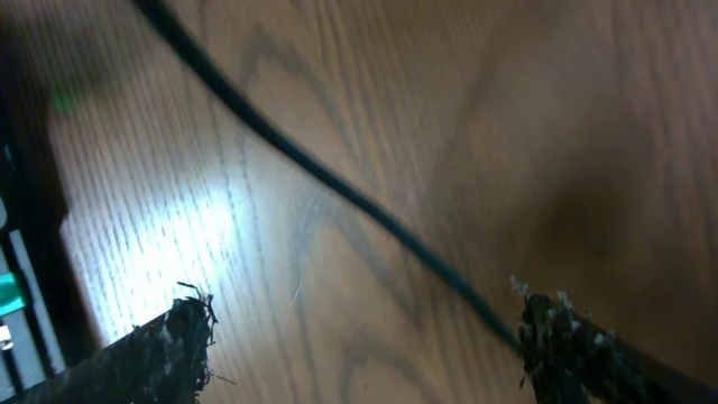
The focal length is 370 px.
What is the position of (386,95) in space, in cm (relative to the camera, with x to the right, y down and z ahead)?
(2.0, -6.8, 23.9)

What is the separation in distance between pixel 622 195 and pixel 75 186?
0.360m

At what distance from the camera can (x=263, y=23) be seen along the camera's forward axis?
0.790 feet

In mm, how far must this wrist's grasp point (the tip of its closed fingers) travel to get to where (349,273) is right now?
141

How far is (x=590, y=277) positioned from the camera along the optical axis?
0.236 metres

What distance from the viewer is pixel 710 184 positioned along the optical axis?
0.783 ft

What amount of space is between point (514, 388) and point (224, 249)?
20.8cm

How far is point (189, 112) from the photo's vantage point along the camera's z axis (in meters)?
0.239

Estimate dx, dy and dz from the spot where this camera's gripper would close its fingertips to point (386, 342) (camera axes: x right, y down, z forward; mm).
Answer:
(20, 57, 140)

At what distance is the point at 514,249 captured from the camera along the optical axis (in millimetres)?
237

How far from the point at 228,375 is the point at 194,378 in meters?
0.167

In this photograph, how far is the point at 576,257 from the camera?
0.237 metres

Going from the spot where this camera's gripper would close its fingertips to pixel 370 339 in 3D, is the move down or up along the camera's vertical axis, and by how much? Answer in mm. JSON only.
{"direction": "down", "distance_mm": 55}

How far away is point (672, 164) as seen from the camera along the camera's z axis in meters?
0.239

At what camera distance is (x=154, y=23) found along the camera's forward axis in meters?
0.240

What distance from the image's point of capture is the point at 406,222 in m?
0.237

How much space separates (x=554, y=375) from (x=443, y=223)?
0.545 feet

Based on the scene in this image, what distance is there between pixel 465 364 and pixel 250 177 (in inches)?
7.25

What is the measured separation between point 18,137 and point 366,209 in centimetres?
23.4

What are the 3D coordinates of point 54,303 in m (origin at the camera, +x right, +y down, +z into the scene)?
(-0.186, 0.064, 0.222)

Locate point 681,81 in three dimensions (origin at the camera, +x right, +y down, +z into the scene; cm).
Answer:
(21.8, -7.9, 24.1)

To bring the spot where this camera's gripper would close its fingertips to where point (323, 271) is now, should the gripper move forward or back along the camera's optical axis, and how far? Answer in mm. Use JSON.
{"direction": "forward", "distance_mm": 141}
